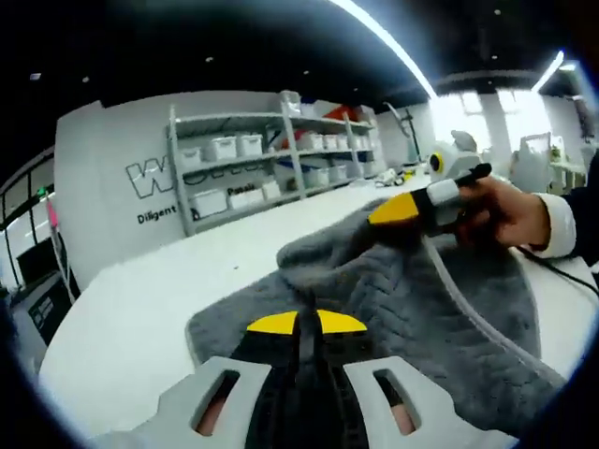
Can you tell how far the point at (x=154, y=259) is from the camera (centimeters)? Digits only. 53.6
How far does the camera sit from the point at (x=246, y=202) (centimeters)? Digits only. 242.6
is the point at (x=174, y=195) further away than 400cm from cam no
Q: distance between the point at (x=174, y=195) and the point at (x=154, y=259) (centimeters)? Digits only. 198.0
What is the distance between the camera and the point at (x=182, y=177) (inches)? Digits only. 63.8
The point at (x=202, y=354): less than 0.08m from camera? no
